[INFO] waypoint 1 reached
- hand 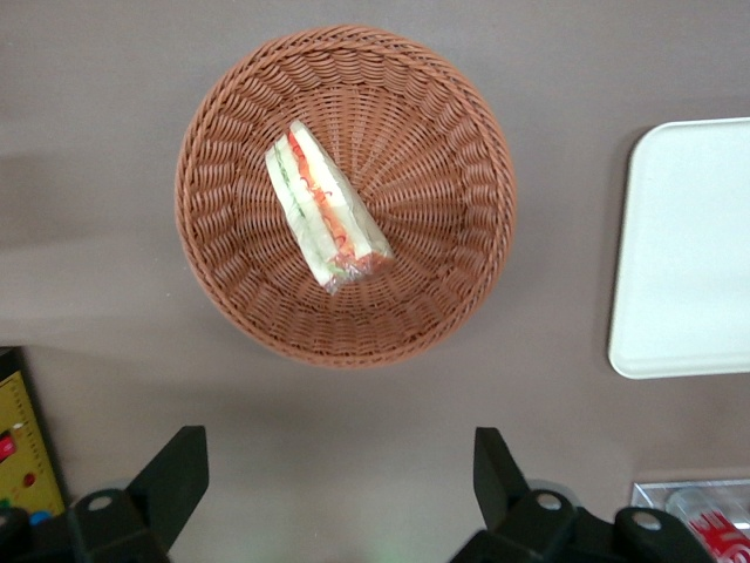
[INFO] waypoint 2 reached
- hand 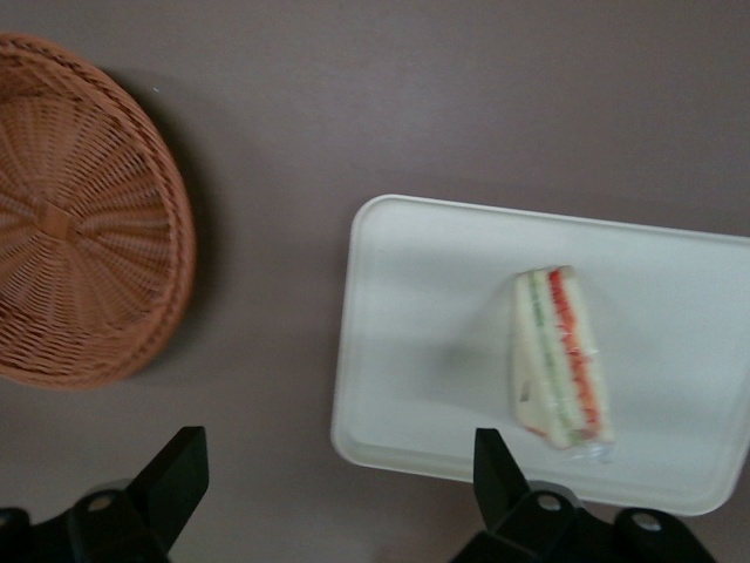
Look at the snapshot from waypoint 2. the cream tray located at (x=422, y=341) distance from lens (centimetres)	42.0
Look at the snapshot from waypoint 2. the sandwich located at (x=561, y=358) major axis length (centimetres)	14.8
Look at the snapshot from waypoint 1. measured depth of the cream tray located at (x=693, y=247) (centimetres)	45.5
